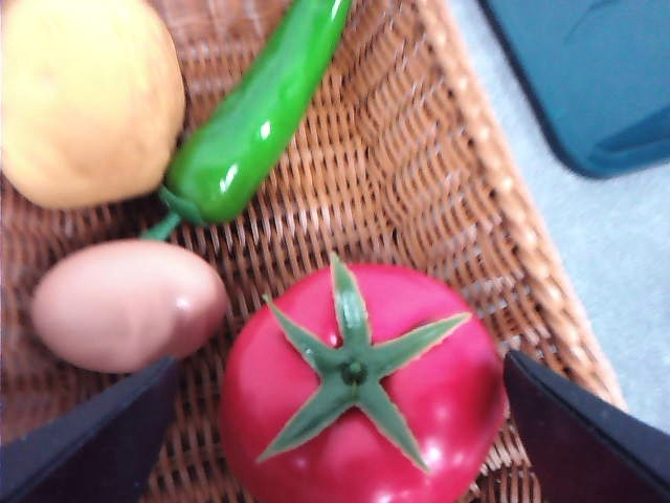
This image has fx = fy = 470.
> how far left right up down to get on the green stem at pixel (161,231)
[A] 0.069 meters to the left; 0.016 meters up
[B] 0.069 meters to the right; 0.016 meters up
A
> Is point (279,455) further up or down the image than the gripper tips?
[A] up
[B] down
B
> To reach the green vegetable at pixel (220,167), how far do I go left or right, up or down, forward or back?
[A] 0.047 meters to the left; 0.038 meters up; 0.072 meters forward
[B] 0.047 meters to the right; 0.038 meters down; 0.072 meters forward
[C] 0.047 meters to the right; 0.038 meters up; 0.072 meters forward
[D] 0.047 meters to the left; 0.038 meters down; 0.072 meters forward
A
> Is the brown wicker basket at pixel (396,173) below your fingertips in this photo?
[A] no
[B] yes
A
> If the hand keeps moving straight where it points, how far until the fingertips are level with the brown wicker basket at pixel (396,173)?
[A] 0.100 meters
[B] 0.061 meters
A
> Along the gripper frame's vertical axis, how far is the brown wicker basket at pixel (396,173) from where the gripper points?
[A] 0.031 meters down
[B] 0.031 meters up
B
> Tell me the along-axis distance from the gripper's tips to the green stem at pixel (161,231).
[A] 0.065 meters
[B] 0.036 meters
A
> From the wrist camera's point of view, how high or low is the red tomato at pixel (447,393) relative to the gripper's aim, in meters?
0.005 meters down.
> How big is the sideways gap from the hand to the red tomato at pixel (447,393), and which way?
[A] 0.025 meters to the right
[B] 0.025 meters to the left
A
